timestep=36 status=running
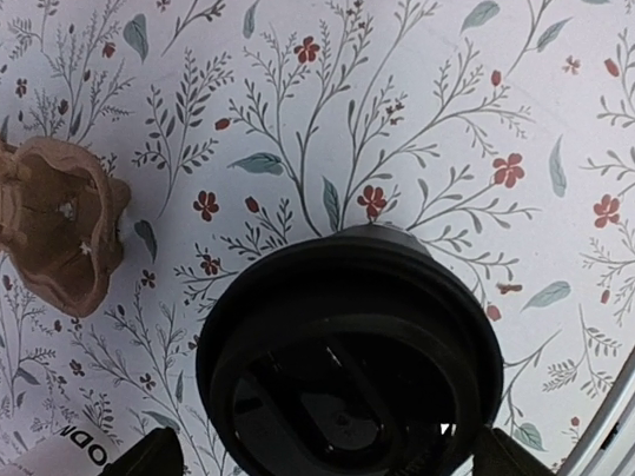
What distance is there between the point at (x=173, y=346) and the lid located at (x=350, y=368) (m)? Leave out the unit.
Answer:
0.203
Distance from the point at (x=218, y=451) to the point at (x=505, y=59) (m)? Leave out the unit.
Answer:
0.320
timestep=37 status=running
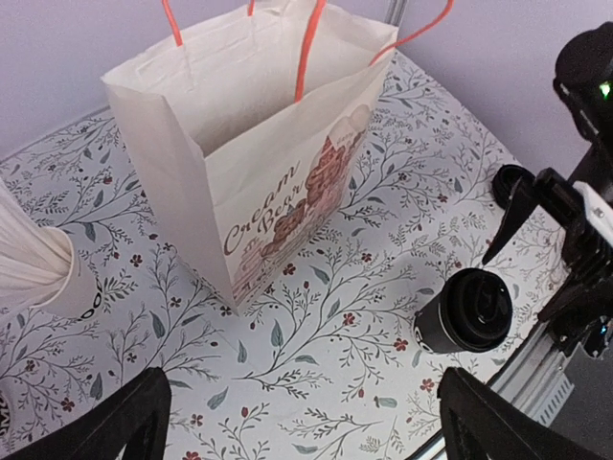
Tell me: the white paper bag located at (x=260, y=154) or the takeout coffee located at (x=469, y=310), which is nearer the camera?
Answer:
white paper bag
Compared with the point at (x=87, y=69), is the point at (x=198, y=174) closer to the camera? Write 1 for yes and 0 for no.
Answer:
1
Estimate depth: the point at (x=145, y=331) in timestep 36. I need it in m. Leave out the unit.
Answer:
0.259
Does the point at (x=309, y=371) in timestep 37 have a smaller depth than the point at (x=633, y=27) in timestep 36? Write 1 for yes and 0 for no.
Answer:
0
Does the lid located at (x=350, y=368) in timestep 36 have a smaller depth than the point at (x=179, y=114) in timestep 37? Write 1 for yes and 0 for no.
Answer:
1
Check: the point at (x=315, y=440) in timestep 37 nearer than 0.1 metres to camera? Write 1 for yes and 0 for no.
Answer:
0
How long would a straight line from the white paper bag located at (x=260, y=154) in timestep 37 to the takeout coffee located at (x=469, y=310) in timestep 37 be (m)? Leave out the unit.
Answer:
0.240
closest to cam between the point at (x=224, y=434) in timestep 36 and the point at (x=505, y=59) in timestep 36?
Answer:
point at (x=224, y=434) in timestep 36
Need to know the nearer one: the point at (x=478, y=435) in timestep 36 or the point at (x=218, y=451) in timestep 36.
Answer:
point at (x=478, y=435) in timestep 36
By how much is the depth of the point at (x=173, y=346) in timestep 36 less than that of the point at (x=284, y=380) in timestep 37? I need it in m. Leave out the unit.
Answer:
0.080
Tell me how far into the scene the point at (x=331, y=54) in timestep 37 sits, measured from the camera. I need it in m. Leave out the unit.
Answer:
0.290
